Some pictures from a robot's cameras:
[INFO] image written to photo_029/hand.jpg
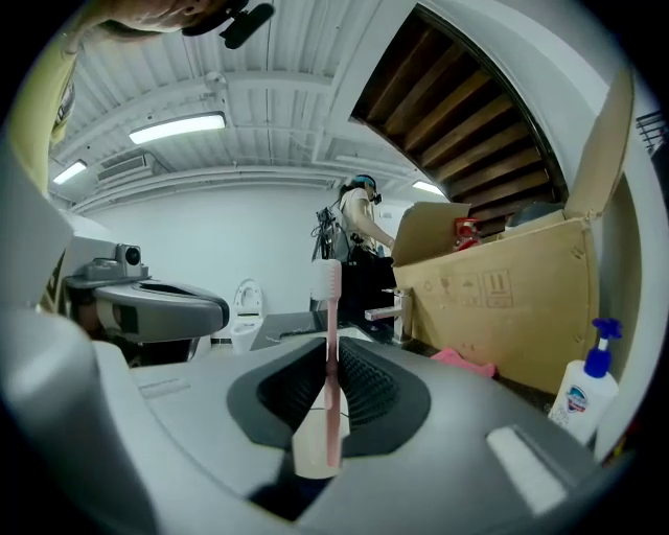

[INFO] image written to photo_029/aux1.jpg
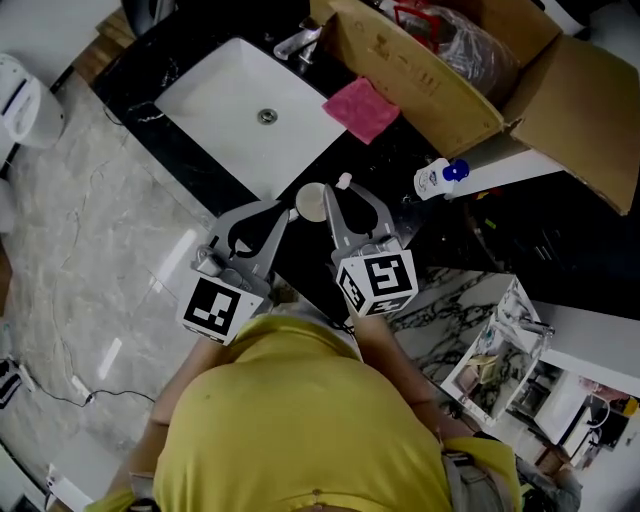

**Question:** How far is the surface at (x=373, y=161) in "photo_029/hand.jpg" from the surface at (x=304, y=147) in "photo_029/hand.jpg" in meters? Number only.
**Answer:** 1.1

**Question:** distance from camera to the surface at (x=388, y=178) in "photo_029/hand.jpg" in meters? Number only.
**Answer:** 2.7

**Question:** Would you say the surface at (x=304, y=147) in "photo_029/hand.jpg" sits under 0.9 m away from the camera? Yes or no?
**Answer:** no

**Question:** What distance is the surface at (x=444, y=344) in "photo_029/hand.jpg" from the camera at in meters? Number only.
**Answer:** 0.3

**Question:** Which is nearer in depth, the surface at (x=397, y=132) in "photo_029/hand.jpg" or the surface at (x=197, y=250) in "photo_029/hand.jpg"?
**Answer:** surface at (x=397, y=132) in "photo_029/hand.jpg"

